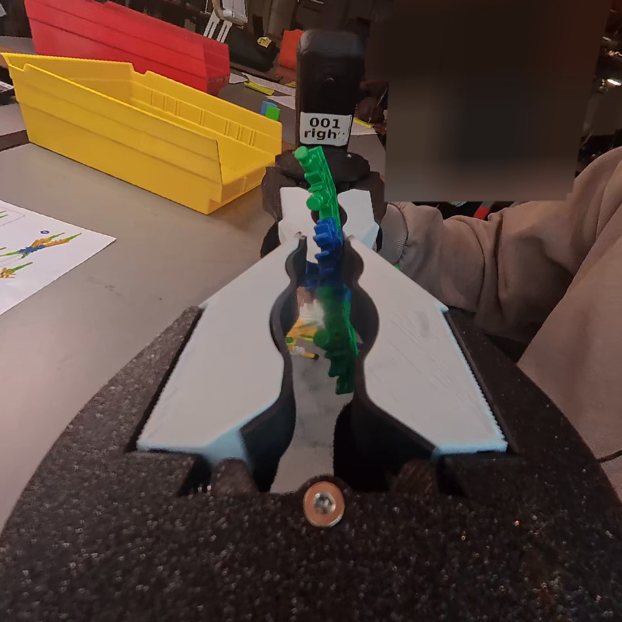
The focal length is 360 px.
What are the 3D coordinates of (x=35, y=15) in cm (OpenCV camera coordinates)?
(-43.9, -47.8, 55.4)

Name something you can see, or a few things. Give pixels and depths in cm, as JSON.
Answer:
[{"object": "blue snowflake connector", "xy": [326, 243], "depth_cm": 13.8}, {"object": "red bin", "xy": [112, 31], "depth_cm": 56.0}]

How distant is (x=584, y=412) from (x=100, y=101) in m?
0.56

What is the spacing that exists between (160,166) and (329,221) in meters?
0.39

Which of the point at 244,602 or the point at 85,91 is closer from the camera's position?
the point at 244,602

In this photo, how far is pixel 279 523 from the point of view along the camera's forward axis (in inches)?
2.10

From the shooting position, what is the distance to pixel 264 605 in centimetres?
4.7

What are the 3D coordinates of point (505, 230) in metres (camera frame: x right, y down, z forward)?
(0.227, -0.096, 0.394)

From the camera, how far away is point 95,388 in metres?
0.25

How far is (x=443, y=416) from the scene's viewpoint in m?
0.07

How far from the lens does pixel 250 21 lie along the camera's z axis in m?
3.77

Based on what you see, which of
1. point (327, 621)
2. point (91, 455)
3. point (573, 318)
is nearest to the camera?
point (327, 621)

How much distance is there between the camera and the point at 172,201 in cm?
46.8

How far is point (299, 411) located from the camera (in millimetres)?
277

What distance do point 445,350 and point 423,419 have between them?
0.068ft

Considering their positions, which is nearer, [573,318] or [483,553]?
[483,553]

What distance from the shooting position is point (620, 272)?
0.882ft

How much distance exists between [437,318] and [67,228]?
39.8 centimetres
